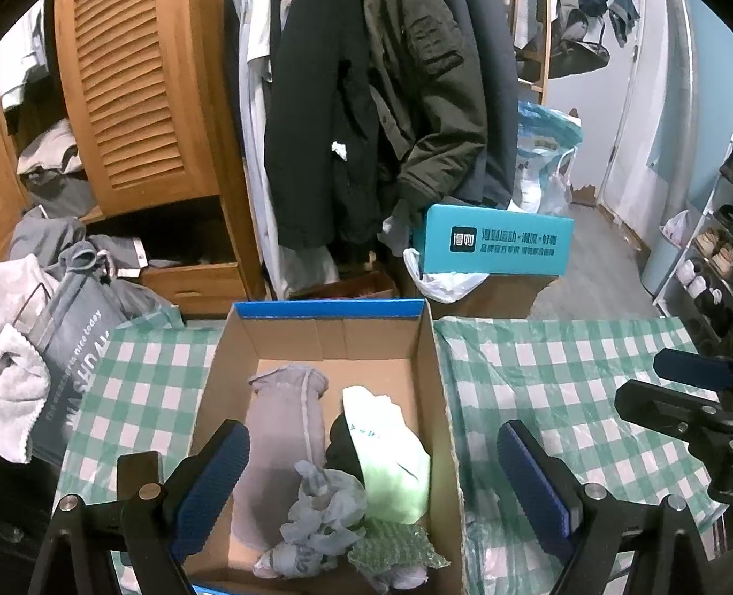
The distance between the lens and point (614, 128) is 127.1 cm.
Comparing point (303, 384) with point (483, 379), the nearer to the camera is point (303, 384).
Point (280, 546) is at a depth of 21.8 cm.
